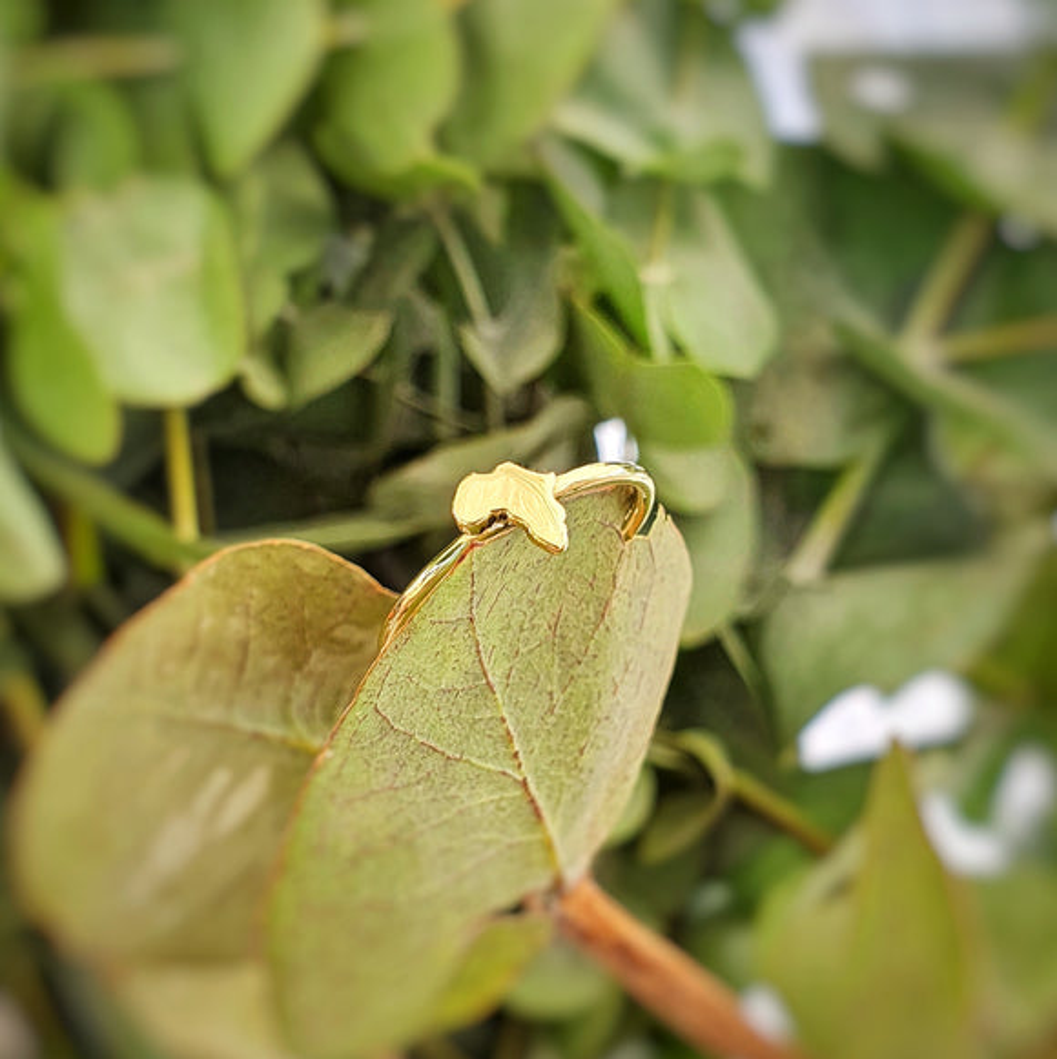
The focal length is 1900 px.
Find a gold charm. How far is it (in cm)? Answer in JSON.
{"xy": [522, 511], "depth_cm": 11.0}
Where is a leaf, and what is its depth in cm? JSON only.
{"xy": [190, 755], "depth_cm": 14.0}
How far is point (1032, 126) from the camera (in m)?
0.198
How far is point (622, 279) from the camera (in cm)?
12.7
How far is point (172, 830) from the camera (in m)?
0.151
